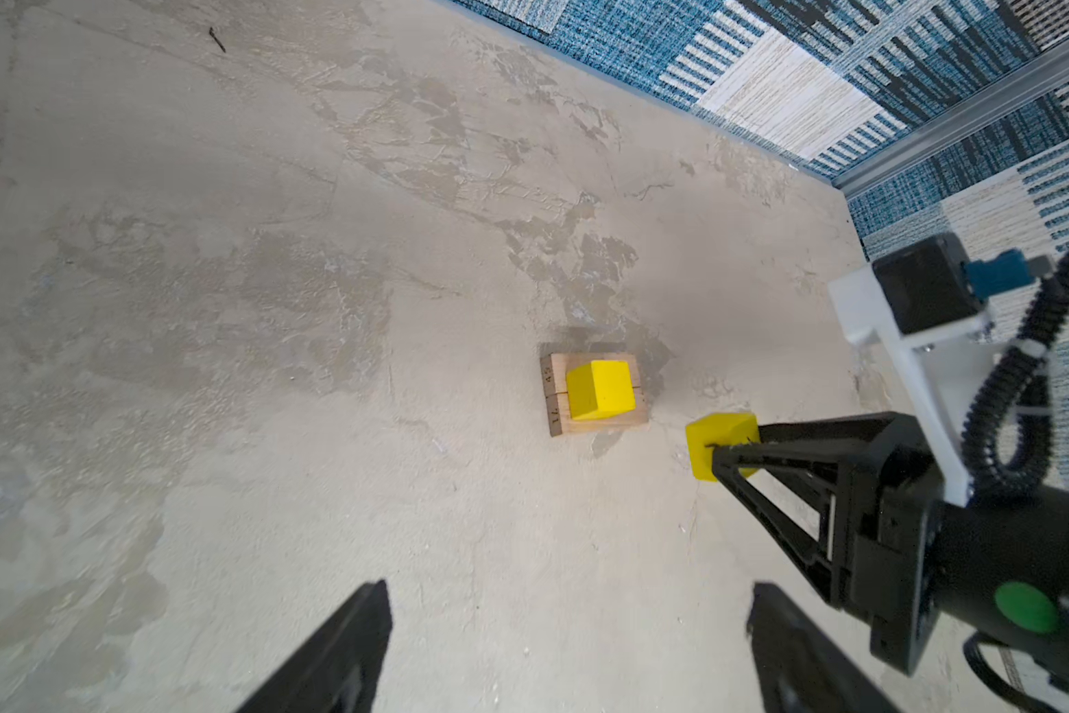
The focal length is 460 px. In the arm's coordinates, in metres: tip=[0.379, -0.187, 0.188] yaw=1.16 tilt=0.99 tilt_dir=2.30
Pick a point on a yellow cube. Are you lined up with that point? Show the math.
Yellow cube: at (598, 383)
Spot straight below the gripper: (378, 538)
Error right in the image ≈ 0.107 m
Error up in the image ≈ 0.077 m
Image right, in the arm's axes = (cos(yaw), sin(yaw)) = (cos(1.16), sin(1.16)) = (0.399, 0.917)
Image up, in the arm's axes = (-sin(yaw), cos(yaw)) = (-0.917, 0.399)
Move = error right × image right + error up × image up = 0.107 × (0.399, 0.917) + 0.077 × (-0.917, 0.399) = (-0.028, 0.129) m
New position = tip + move = (0.379, -0.187) + (-0.028, 0.129) = (0.351, -0.058) m
Length of the move = √((-0.028)² + 0.129²) = 0.132 m
Lined up (within 0.02 m)? 0.132 ≥ 0.02, so no
